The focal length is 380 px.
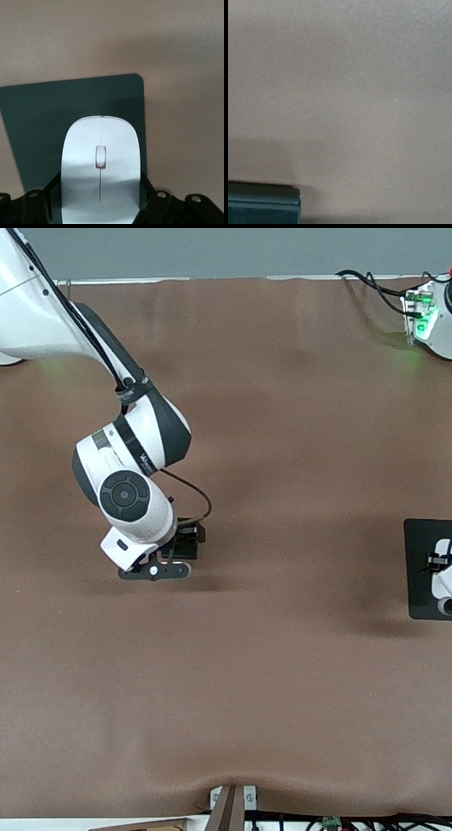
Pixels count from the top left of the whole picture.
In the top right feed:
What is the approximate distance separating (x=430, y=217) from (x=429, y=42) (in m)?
0.074

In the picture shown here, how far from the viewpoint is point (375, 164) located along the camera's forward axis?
6.43 inches

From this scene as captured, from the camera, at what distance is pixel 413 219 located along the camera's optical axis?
0.563 ft

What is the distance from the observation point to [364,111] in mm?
158

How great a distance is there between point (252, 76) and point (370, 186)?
67mm

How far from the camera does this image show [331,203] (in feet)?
0.543

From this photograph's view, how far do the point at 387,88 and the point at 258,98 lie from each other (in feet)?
0.169

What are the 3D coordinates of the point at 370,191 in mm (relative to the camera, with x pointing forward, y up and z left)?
(166, -34, -12)

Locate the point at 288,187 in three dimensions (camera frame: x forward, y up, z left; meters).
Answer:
(0.161, -0.032, 0.022)

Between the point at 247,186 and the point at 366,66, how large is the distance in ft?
0.226

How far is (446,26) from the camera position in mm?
154

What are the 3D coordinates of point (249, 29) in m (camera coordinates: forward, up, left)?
(0.144, 0.032, 0.035)

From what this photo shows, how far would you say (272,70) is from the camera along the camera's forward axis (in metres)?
0.149

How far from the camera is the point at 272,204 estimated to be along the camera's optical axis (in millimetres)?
147

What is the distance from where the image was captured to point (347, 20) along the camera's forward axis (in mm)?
148

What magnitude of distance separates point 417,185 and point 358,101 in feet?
0.146

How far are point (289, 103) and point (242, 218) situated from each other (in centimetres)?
4.9

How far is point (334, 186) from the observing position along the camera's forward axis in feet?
0.537
